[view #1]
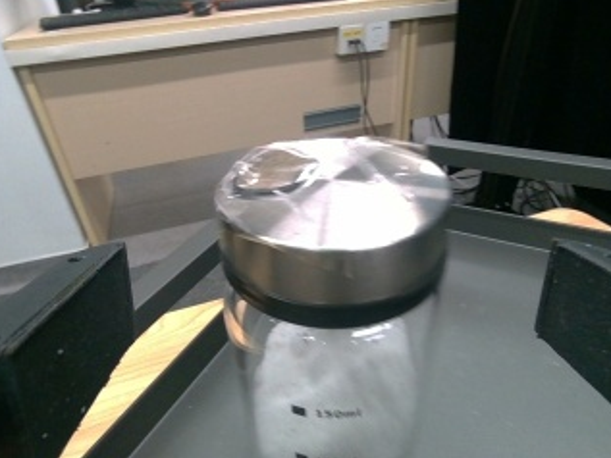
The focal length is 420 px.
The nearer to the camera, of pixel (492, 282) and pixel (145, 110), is pixel (492, 282).
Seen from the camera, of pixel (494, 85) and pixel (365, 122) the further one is pixel (365, 122).
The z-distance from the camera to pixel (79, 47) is 117.5 cm.
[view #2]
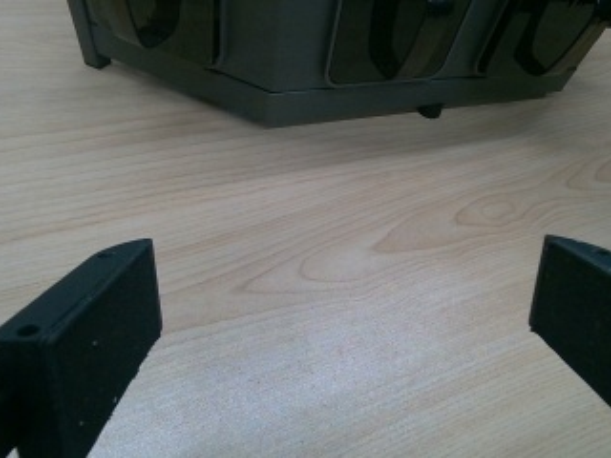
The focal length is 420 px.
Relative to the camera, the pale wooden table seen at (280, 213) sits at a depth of 19.7 cm.
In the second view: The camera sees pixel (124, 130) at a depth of 21.9 cm.
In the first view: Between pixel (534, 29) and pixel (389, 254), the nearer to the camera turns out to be pixel (389, 254).
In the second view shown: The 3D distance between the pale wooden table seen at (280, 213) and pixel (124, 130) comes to 9.8 cm.
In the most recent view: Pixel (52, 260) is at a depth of 16.2 cm.
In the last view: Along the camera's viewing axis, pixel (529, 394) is 15.6 cm out.
